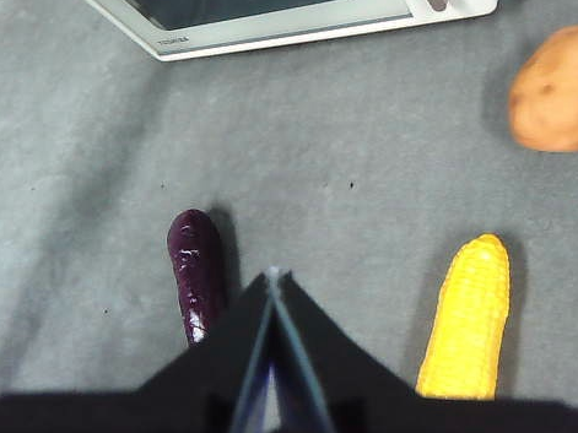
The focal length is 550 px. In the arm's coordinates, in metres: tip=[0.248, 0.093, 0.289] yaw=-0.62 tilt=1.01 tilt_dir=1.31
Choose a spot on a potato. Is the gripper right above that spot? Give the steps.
Potato: pixel (570, 90)
Where the gripper would land: (490, 428)
Offset right in the picture ≈ 0.092 m
Offset up in the picture ≈ 0.181 m
Picture right, in the arm's axes = (cos(yaw), sin(yaw)) = (cos(-0.62), sin(-0.62)) = (0.814, -0.581)
Picture up, in the arm's axes = (-sin(yaw), cos(yaw)) = (0.581, 0.814)
Move = offset right × picture right + offset up × picture up = 0.092 × (0.814, -0.581) + 0.181 × (0.581, 0.814) = (0.180, 0.094) m
Goal = tip + move = (0.248, 0.093) + (0.180, 0.094) = (0.428, 0.187) m
Length of the move = √(0.180² + 0.094²) = 0.203 m
Lined up (within 0.02 m)? 0.203 ≥ 0.02, so no
